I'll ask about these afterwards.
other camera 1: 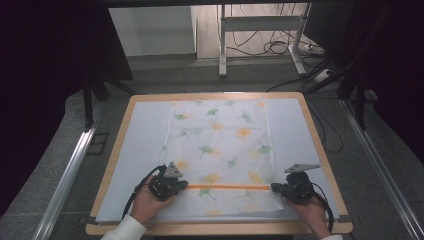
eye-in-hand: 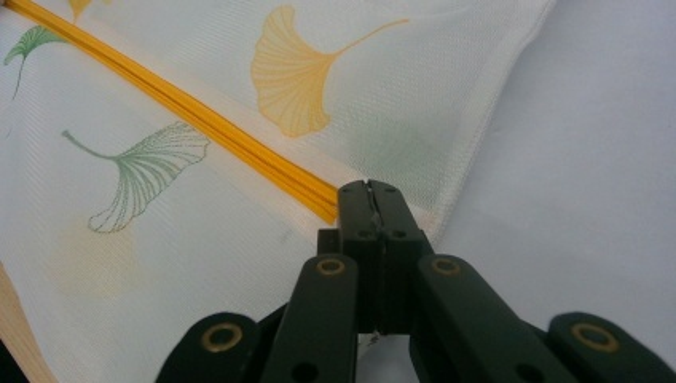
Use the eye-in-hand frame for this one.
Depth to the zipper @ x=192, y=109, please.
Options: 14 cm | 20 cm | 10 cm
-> 14 cm
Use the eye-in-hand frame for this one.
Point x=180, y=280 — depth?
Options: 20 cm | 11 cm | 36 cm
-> 11 cm
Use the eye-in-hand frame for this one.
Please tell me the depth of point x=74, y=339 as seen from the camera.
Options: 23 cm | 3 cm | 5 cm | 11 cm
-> 11 cm
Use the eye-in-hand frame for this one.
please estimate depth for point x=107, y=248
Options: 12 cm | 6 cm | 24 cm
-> 12 cm
